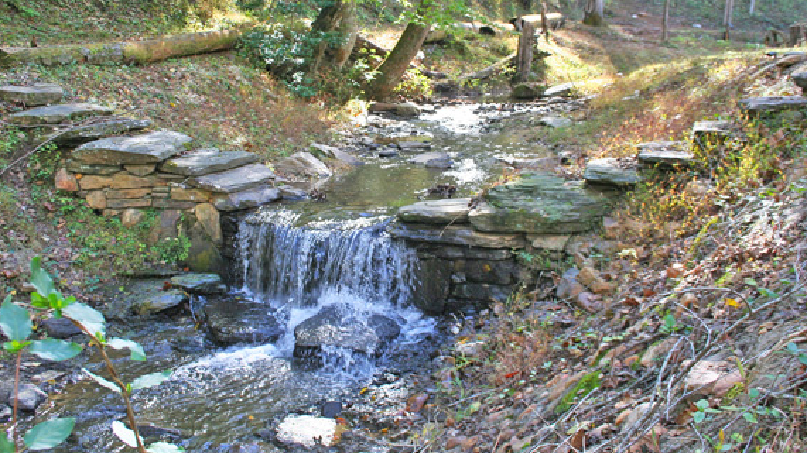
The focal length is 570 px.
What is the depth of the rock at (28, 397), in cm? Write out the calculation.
Opposite edges: (38, 387), (17, 409)
Physical span ≈ 24.9 cm
Apparent span = √((38 - 17)² + (409 - 387)²) = 30 px
Depth = focal length · physical span / apparent span = 570 · 24.9 / 30 = 473.1 cm
